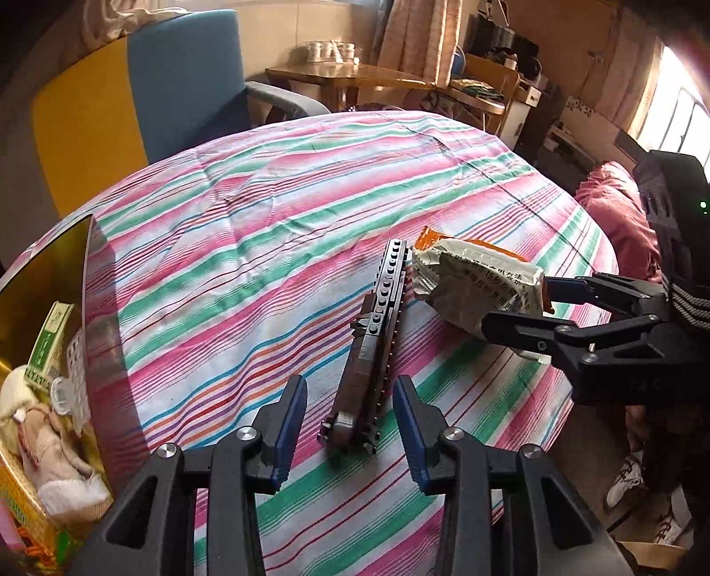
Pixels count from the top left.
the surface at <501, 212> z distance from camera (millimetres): 284
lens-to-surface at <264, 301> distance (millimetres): 183
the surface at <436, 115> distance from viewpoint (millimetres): 491
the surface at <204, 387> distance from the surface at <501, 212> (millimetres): 351
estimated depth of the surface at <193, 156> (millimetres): 301
